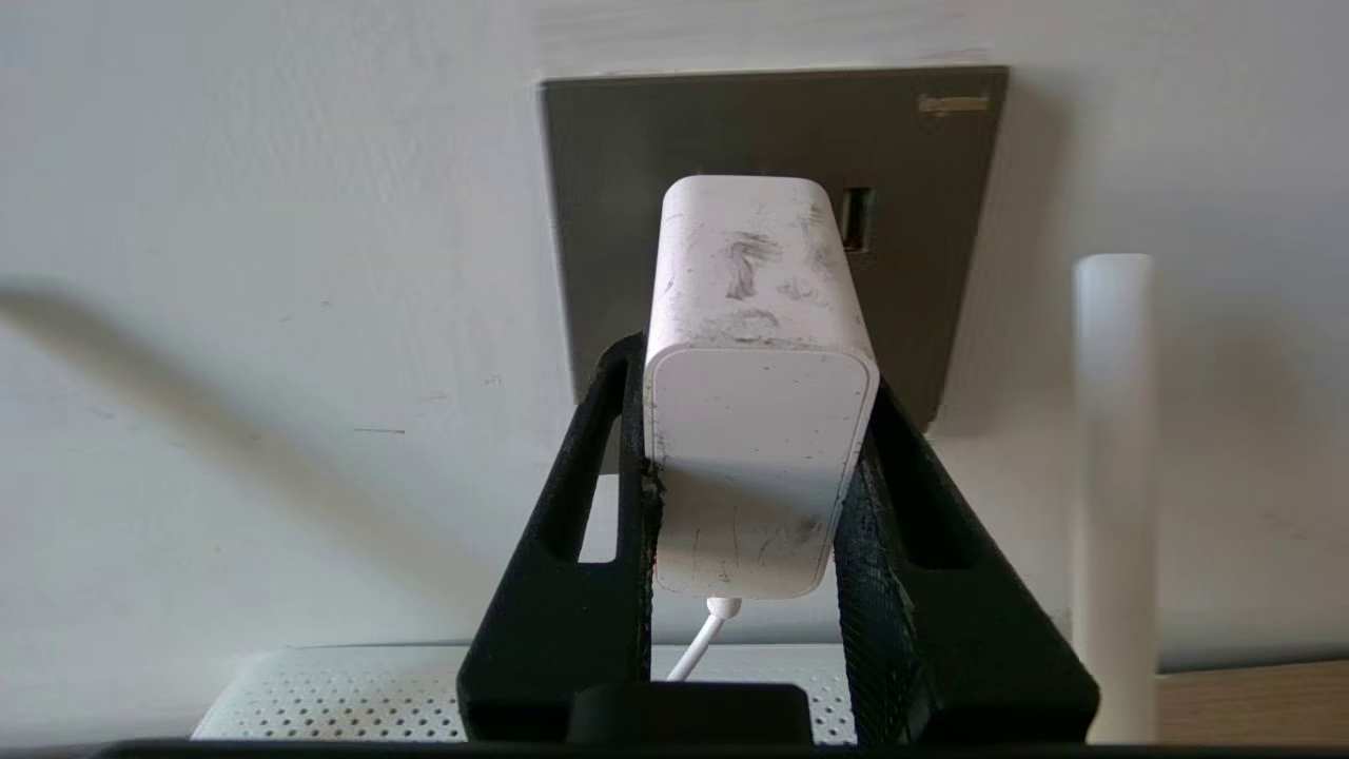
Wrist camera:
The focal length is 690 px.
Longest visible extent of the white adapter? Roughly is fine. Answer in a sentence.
My estimate is 3 inches.
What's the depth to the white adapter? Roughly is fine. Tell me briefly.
Maybe 3 inches.
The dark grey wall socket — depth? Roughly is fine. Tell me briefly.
5 inches.
